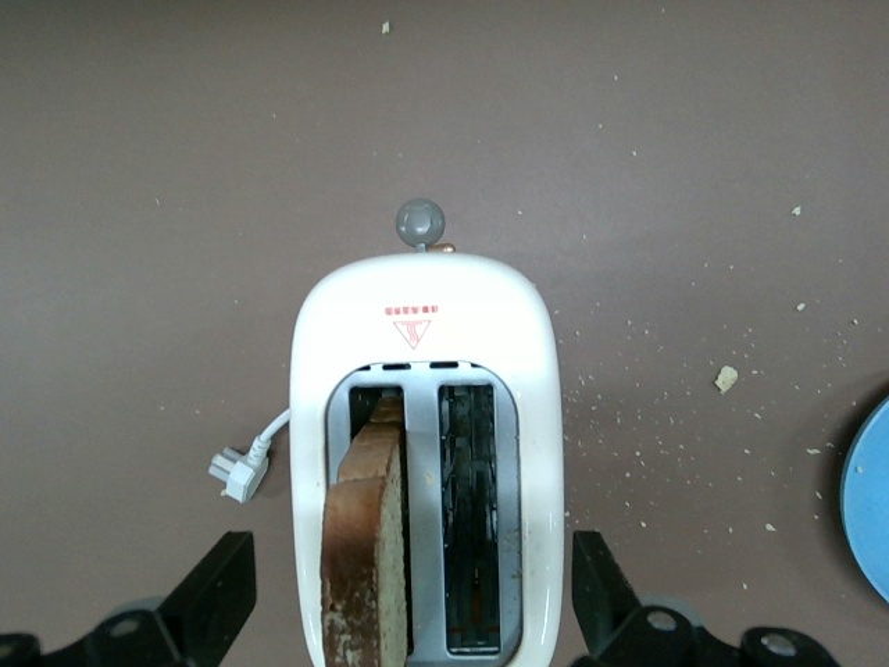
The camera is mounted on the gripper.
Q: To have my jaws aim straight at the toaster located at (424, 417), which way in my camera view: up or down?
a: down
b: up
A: b
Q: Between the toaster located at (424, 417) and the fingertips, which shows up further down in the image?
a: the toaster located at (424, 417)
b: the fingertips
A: b
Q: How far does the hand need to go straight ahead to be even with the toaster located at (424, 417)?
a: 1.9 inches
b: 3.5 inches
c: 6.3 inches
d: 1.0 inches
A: b
